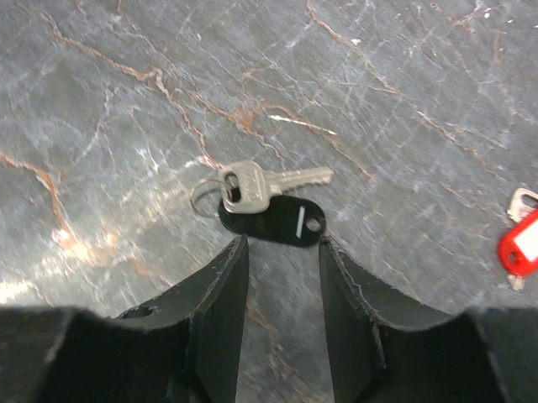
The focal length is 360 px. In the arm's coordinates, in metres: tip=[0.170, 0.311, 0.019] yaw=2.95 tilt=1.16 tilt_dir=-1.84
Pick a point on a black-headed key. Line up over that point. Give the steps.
Black-headed key: at (290, 224)
Spot straight below the gripper: (279, 247)
Error right in the image ≈ 0.005 m
Error up in the image ≈ 0.010 m
Image right, in the arm's axes = (cos(yaw), sin(yaw)) = (cos(2.95), sin(2.95)) = (-0.982, 0.190)
Image up, in the arm's axes = (-sin(yaw), cos(yaw)) = (-0.190, -0.982)
Move = error right × image right + error up × image up = 0.005 × (-0.982, 0.190) + 0.010 × (-0.190, -0.982) = (-0.007, -0.009) m
New position = tip + move = (0.170, 0.311) + (-0.007, -0.009) = (0.163, 0.302) m
Length of the move = √((-0.007)² + (-0.009)²) = 0.011 m
Lined up already (within 0.02 m)? 0.011 < 0.02, so yes
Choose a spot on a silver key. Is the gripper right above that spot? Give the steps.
Silver key: at (263, 184)
Spot straight below the gripper: (279, 247)
Error right in the image ≈ -0.007 m
Error up in the image ≈ 0.028 m
Image right, in the arm's axes = (cos(yaw), sin(yaw)) = (cos(2.95), sin(2.95)) = (-0.982, 0.190)
Image up, in the arm's axes = (-sin(yaw), cos(yaw)) = (-0.190, -0.982)
Move = error right × image right + error up × image up = -0.007 × (-0.982, 0.190) + 0.028 × (-0.190, -0.982) = (0.002, -0.029) m
New position = tip + move = (0.170, 0.311) + (0.002, -0.029) = (0.172, 0.282) m
Length of the move = √(0.002² + (-0.029)²) = 0.029 m
Lined up (within 0.02 m)? 0.029 ≥ 0.02, so no
